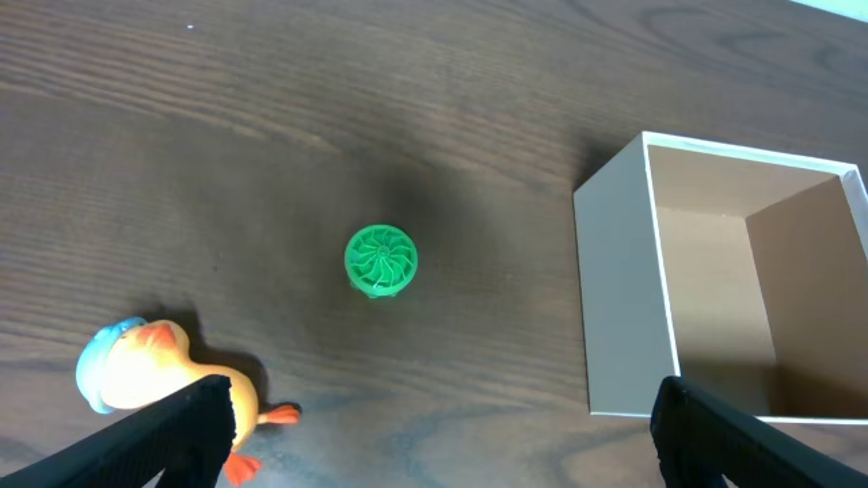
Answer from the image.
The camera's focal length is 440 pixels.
> After rotating this photo by 360 degrees, is the green round toy at (381, 256) to the right or left of the yellow duck toy at (133, 368)?
right
> Viewing this photo on a small screen that starts at the top and scrolls down, which of the green round toy at (381, 256) or the yellow duck toy at (133, 368) comes into view last?
the yellow duck toy
> Sliding the yellow duck toy at (133, 368) toward the green round toy at (381, 256)? Push it right or left, as the camera sees it?
right
